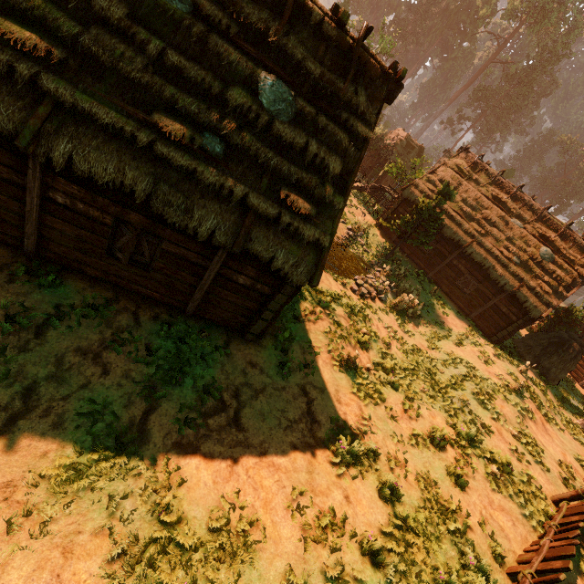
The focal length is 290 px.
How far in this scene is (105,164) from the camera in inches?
219

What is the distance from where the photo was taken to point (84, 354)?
20.9 feet

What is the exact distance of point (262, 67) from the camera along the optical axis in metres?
6.79

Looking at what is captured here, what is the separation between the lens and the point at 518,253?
19.3 metres

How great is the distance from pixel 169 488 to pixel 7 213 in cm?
687

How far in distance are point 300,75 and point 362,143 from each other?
229 cm

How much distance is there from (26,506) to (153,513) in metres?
1.86

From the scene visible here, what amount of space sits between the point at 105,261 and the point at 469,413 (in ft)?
44.0

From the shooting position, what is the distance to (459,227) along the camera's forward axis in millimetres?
20469

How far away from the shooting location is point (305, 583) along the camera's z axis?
15.5 ft

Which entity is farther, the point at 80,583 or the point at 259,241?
the point at 259,241

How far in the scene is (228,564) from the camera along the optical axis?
4.63m

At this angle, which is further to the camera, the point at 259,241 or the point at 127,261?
the point at 127,261

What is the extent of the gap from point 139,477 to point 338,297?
418 inches

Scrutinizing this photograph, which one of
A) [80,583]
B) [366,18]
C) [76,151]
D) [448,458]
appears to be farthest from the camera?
[366,18]

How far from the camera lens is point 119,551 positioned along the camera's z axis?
4.35 m

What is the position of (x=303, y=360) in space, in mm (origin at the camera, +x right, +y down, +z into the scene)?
(385, 2326, 9859)

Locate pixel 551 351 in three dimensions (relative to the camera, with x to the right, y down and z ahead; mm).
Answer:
(16448, 3787, 18500)

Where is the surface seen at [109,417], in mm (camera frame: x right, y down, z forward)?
(-3658, 2521, 5867)

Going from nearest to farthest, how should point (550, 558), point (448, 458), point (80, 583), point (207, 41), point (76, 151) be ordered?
point (80, 583)
point (76, 151)
point (207, 41)
point (550, 558)
point (448, 458)

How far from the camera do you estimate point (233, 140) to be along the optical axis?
6.46m

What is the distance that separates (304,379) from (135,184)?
22.7 ft
